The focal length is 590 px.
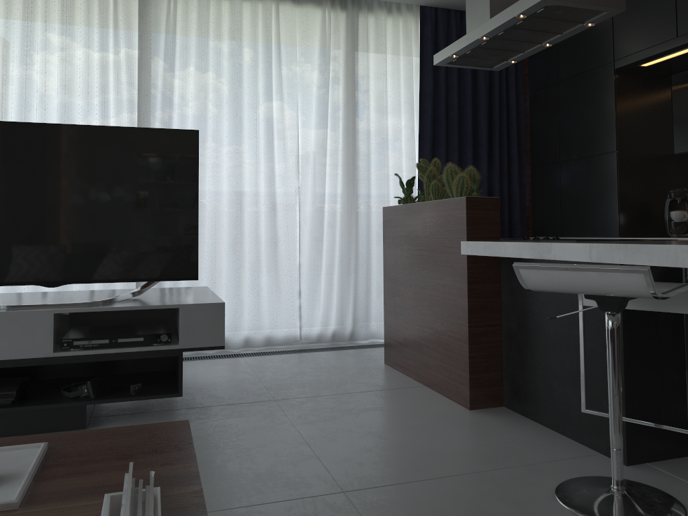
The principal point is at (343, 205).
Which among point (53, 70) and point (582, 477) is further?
point (53, 70)

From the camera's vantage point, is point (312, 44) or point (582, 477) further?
point (312, 44)

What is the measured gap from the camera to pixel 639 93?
3.96 metres

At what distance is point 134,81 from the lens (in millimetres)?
3989

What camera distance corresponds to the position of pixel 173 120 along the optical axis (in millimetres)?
4061

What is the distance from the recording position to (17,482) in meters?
1.09

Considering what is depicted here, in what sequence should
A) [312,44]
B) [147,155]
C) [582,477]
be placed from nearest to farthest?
[582,477] → [147,155] → [312,44]

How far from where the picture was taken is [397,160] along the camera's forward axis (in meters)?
4.54

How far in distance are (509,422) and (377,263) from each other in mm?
2069

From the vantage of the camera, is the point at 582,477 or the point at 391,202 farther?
the point at 391,202

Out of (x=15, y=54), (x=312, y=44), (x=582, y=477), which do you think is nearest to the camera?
(x=582, y=477)

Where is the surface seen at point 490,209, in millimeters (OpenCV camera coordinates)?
(678, 23, 2752)

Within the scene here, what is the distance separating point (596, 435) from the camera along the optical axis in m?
2.16

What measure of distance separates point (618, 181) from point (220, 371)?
9.15 feet

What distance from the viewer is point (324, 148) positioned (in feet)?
14.1

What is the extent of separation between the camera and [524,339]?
8.45 feet

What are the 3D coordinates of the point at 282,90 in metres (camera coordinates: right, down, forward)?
(-0.44, -0.83, 4.28)

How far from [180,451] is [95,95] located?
3.25m

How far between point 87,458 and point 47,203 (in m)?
1.64

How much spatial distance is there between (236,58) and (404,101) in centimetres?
132

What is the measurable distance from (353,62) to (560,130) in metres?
1.62

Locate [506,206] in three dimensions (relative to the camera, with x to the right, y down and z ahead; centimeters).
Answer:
(130, 1, 473)

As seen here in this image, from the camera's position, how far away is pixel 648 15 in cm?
364
